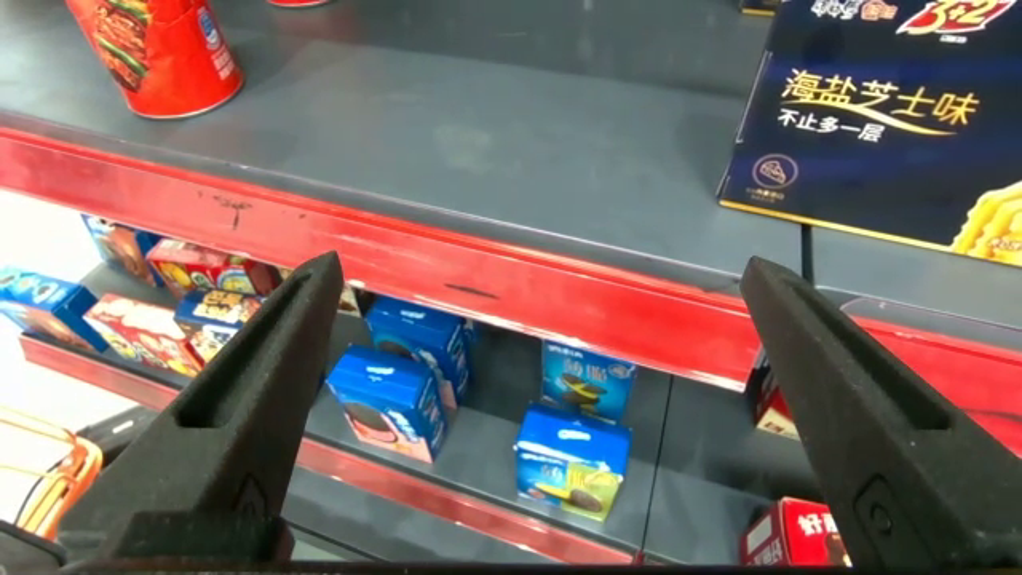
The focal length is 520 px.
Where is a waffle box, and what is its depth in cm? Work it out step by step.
Position in the image: (572, 448)
Opposite edges: (515, 444), (623, 477)
Apparent span = sqrt((623 - 515)^2 + (477 - 444)^2) = 113 px
Physical span ≈ 9.9 cm
Distance from the camera = focal length * physical span / apparent span = 520 * 9.9 / 113 = 45.6 cm
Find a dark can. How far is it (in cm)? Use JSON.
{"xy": [157, 42], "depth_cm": 27.8}
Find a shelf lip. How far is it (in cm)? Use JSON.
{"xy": [519, 529], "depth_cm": 59.2}
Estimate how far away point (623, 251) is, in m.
0.222
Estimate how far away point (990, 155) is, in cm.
17.8
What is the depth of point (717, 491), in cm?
57.9
